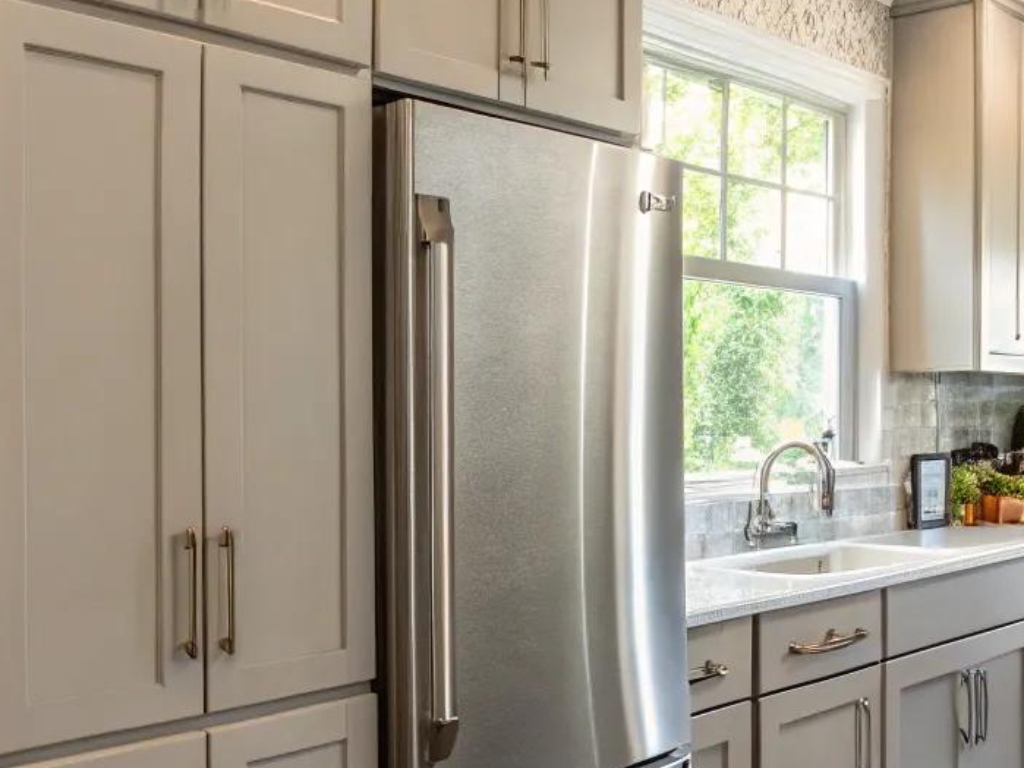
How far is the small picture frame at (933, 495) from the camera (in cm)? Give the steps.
Edge pixels: (930, 453), (930, 529)
Physical size ≈ 24.4 cm
Size in the image = 529 − 453 = 76 px
Focal length ≈ 1320 px
Distance from the camera = focal length × physical size / size in the image = 1320 × 24.4 / 76 = 423.8 cm
